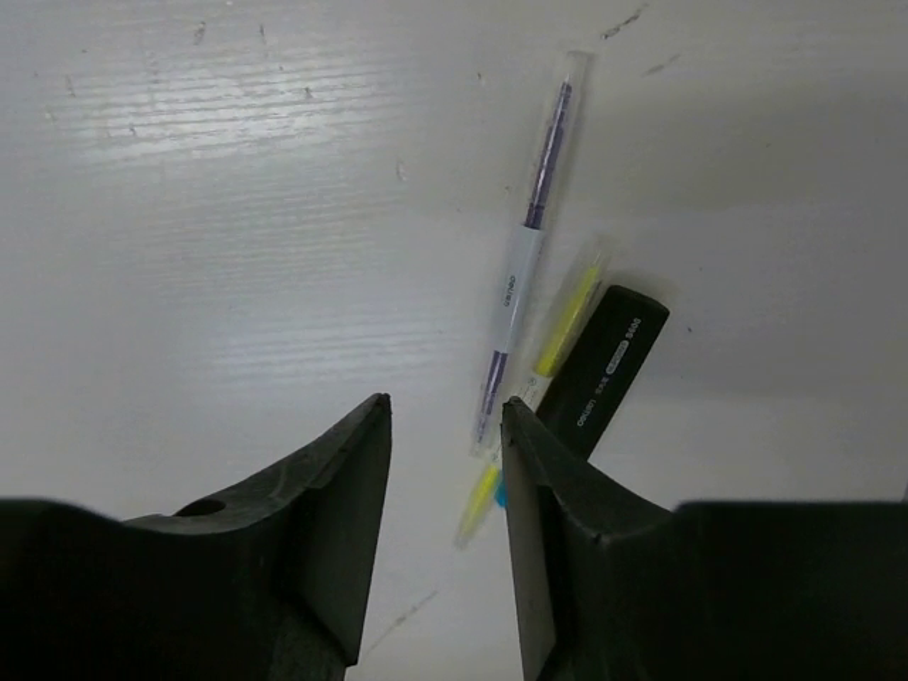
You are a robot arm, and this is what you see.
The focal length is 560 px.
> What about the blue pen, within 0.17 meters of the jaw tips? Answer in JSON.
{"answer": true}
